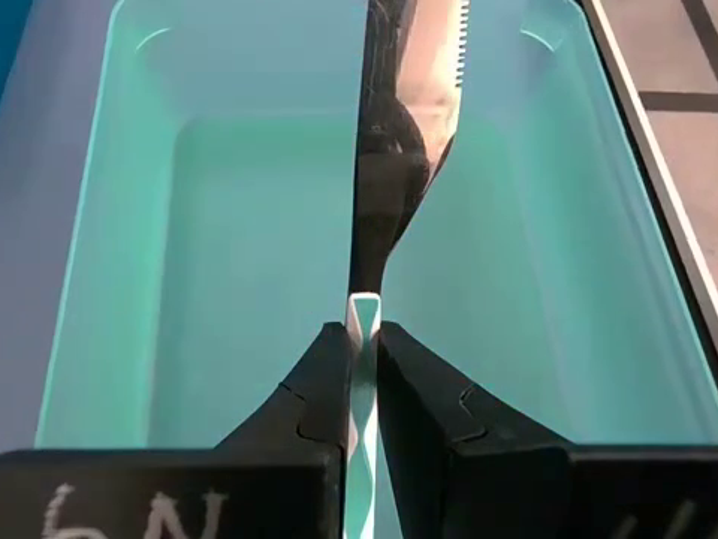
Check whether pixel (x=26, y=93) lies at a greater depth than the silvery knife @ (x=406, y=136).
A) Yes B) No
A)
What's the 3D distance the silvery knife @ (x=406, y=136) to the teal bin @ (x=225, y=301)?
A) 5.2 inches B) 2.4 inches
A)
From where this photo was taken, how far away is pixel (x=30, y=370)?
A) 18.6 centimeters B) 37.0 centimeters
A)
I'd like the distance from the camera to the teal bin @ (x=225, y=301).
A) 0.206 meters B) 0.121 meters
A)
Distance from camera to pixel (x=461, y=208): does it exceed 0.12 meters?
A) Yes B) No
A)
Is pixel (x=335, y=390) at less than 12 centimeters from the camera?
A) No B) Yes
B)
